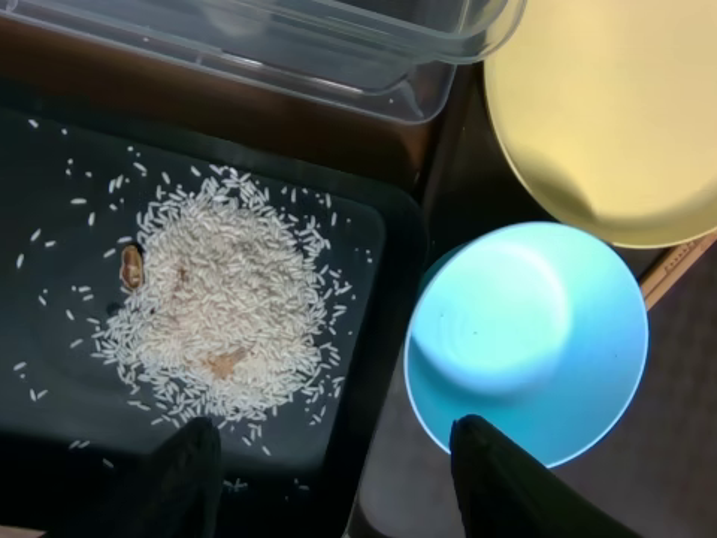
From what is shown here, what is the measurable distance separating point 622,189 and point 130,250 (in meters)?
0.262

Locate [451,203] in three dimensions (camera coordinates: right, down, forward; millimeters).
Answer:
(49, -34, 259)

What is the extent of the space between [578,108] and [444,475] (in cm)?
21.6

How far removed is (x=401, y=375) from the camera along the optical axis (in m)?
0.265

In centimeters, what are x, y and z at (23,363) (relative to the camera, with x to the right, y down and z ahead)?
(-16.7, 4.7, 23.0)

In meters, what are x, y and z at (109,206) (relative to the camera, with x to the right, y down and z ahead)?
(-0.120, -0.030, 0.227)

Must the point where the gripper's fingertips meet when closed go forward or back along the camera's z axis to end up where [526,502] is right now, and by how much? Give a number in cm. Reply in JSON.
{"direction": "back", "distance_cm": 3.2}

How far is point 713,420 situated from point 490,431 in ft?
1.007

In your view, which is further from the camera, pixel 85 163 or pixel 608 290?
pixel 608 290

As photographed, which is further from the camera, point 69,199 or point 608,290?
point 608,290

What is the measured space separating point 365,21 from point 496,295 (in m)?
0.169

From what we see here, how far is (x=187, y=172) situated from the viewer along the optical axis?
0.232 meters

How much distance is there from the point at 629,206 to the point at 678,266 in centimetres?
4.9

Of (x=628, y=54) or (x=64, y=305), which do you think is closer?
(x=64, y=305)

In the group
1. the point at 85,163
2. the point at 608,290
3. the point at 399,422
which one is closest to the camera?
the point at 85,163

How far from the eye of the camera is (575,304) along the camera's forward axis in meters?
0.268

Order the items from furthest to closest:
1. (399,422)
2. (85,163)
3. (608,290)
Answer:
(399,422)
(608,290)
(85,163)

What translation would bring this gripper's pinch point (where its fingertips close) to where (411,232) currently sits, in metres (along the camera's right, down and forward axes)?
(0.031, -0.051, 0.137)

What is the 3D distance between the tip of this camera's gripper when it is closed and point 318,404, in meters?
0.172

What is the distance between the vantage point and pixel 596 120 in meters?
0.265

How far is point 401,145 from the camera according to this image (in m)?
0.251

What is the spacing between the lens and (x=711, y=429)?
0.310 m

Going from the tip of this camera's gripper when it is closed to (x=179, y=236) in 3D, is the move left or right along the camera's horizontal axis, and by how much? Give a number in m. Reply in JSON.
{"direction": "left", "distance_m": 0.081}

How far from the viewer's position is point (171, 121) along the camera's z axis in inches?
8.97

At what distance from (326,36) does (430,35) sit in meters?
0.084

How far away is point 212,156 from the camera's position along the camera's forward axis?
22.0 centimetres

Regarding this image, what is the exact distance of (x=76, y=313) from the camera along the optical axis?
0.231 meters
